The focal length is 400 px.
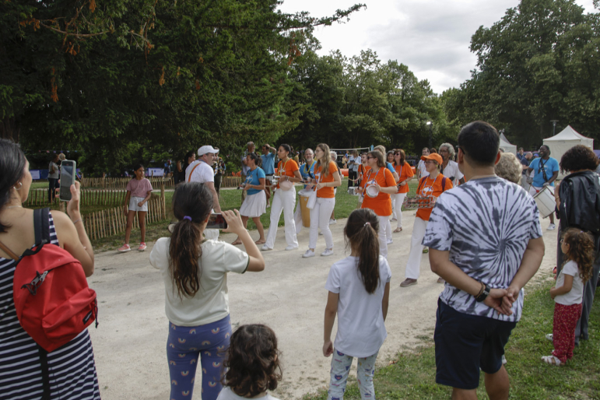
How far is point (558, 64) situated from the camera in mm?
38663

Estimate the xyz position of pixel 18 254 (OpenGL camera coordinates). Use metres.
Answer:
(-1.19, -0.23, -1.71)

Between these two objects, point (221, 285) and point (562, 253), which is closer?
point (221, 285)

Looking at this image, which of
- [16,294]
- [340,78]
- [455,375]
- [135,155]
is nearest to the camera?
[16,294]

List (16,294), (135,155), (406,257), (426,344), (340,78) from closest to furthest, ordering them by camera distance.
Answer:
(16,294) < (426,344) < (406,257) < (135,155) < (340,78)

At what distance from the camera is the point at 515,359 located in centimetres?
377

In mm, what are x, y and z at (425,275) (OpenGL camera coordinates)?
(2035, -1233, -6556)

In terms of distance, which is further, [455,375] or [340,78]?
[340,78]

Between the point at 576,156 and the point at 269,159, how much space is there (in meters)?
6.79

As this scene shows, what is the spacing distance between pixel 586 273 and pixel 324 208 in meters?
4.67

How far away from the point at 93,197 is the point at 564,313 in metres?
17.1

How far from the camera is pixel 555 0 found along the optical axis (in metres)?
39.5

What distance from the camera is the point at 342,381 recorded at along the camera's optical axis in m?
2.62

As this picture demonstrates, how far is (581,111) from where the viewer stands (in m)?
36.2

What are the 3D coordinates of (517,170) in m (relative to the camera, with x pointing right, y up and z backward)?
(2.50, 0.34, -4.65)

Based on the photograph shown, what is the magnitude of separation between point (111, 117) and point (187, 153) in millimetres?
2971

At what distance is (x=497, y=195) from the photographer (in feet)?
7.26

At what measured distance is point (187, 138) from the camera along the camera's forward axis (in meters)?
11.2

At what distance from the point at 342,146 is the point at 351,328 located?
163 feet

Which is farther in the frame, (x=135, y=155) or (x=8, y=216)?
(x=135, y=155)

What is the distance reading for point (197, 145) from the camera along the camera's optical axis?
11585mm

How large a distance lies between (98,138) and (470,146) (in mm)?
10905

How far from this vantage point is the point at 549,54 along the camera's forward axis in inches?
1463
